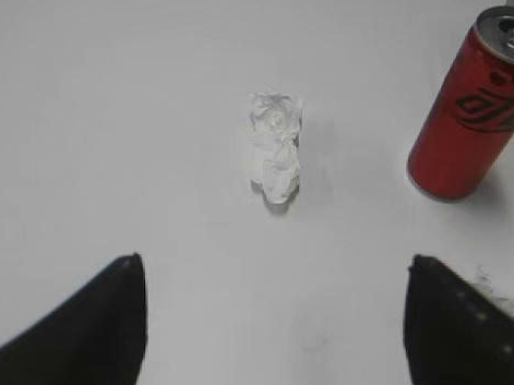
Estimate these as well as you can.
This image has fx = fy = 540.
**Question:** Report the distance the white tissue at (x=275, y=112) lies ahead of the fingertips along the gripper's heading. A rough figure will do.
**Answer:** 0.31 m

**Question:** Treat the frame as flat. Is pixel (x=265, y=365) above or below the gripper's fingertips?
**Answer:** below

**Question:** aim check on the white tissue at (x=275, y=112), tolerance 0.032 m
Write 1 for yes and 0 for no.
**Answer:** 0

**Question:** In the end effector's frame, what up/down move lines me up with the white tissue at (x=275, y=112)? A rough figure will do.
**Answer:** down 0.05 m

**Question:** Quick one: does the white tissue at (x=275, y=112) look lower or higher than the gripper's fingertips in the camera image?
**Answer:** higher

